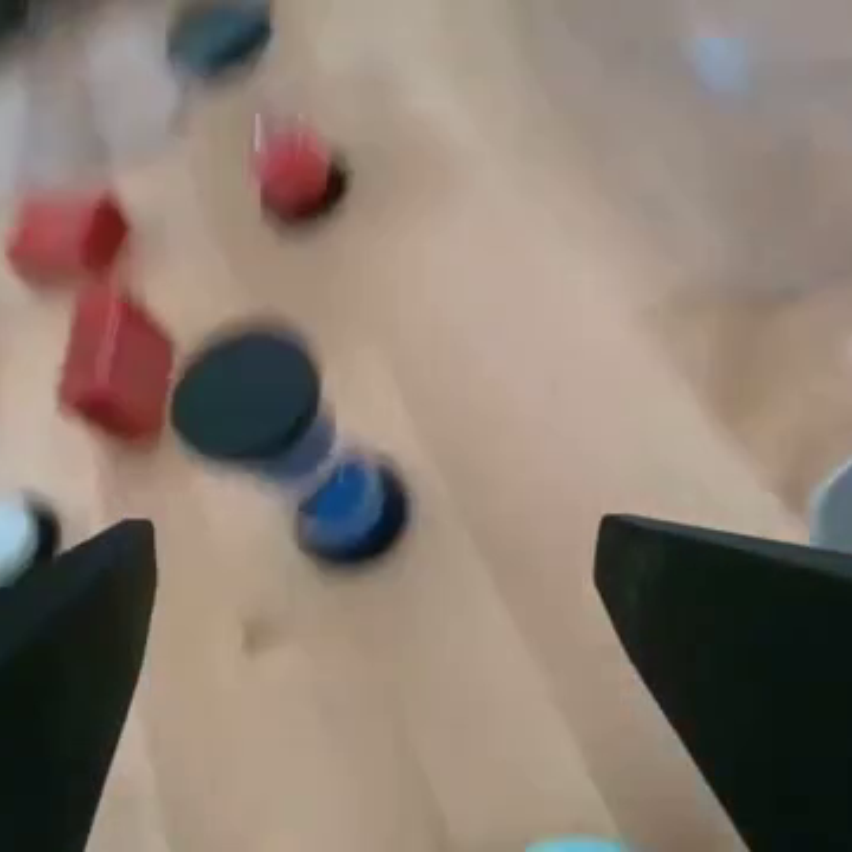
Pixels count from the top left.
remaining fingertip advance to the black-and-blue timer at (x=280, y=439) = 95 millimetres.
